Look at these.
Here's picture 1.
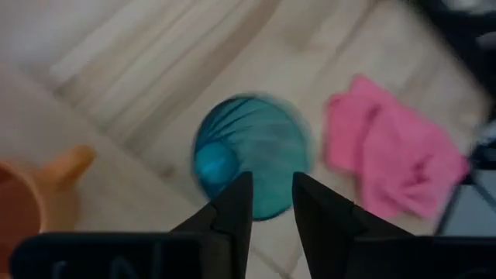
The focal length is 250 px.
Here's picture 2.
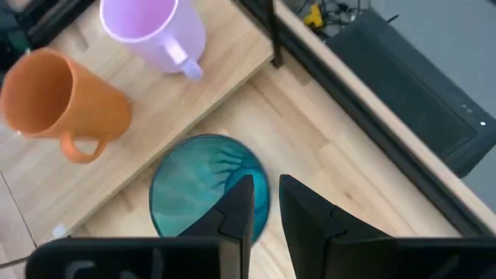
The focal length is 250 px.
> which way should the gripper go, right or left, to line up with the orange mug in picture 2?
left
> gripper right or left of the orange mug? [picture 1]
right
